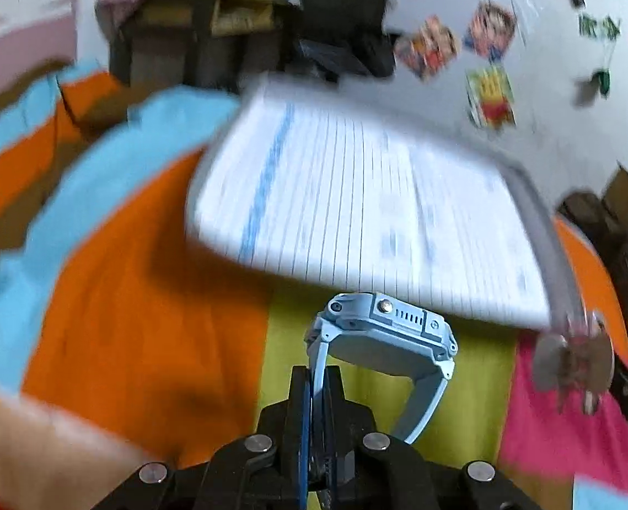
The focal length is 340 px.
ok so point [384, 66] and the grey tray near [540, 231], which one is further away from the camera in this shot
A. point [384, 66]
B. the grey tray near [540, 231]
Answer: A
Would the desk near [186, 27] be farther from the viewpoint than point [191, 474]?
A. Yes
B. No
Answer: A
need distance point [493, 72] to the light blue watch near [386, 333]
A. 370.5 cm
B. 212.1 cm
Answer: B
